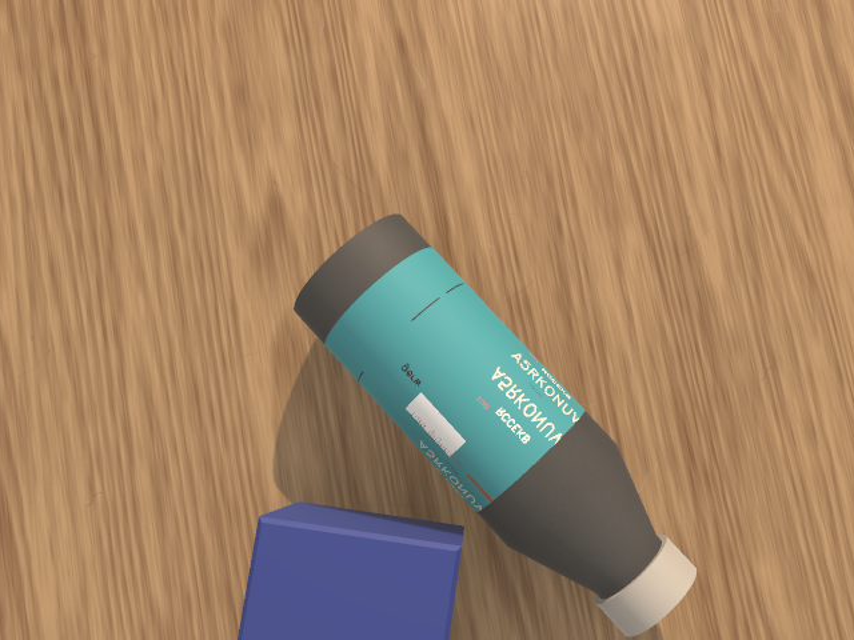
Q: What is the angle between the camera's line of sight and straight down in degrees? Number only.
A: 8
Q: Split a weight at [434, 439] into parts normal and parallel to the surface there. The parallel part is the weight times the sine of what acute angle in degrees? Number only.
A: 49
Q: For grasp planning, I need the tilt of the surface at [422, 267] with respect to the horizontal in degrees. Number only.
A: 41
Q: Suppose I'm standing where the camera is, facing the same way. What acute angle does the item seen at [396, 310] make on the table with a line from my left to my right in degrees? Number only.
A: 48
